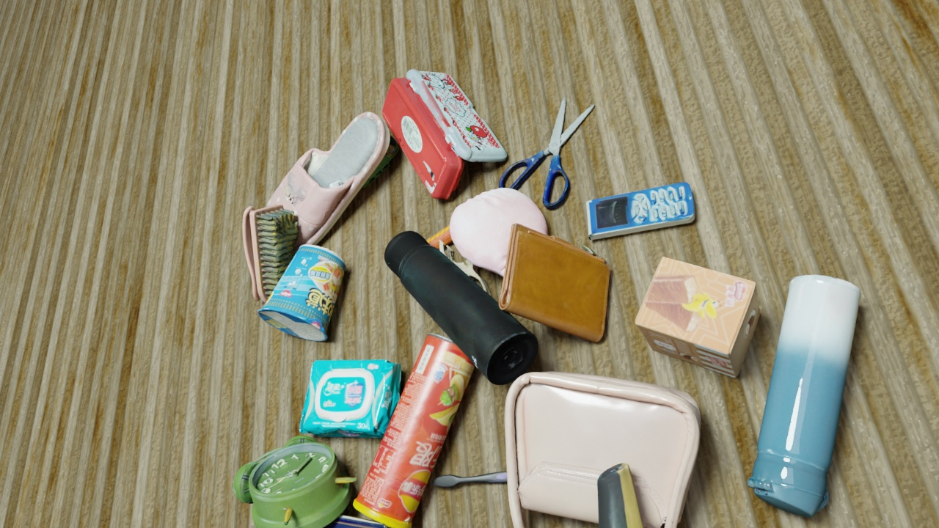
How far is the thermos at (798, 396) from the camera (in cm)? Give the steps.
Opposite edges: (833, 276), (784, 510)
Actual size across the line of sight ≈ 22.5 cm
Size in the image = √((833 − 784)² + (510 − 276)²) = 239 px
Focal length ≈ 670 px
Depth = focal length × actual size ÷ size in the image = 670 × 22.5 ÷ 239 = 63.1 cm
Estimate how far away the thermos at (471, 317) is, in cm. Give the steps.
Opposite edges: (392, 238), (526, 372)
Actual size across the line of sight ≈ 22.3 cm
Size in the image = √((526 − 392)² + (372 − 238)²) = 190 px
Depth = focal length × actual size ÷ size in the image = 670 × 22.3 ÷ 190 = 78.6 cm
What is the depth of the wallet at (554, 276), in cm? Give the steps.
Opposite edges: (505, 265), (608, 302)
Actual size across the line of sight ≈ 12.3 cm
Size in the image = √((608 − 505)² + (302 − 265)²) = 109 px
Depth = focal length × actual size ÷ size in the image = 670 × 12.3 ÷ 109 = 75.6 cm
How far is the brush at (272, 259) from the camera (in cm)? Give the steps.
Opposite edges: (259, 208), (266, 301)
Actual size across the line of sight ≈ 13.3 cm
Size in the image = √((266 − 259)² + (301 − 208)²) = 93 px
Depth = focal length × actual size ÷ size in the image = 670 × 13.3 ÷ 93 = 95.8 cm
